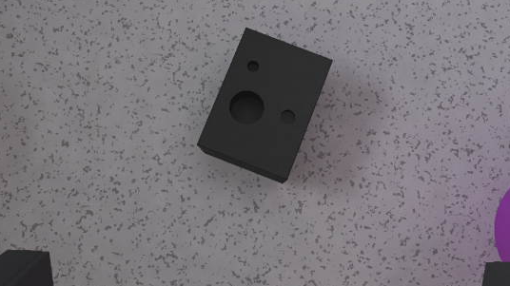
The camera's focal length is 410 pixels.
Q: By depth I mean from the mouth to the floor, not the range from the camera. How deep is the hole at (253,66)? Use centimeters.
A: 0.5cm
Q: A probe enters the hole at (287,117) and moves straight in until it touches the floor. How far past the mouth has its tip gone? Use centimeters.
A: 0.3cm
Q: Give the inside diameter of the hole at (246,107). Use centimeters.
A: 1.7cm
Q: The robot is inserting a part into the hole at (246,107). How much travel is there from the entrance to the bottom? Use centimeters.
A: 1.3cm
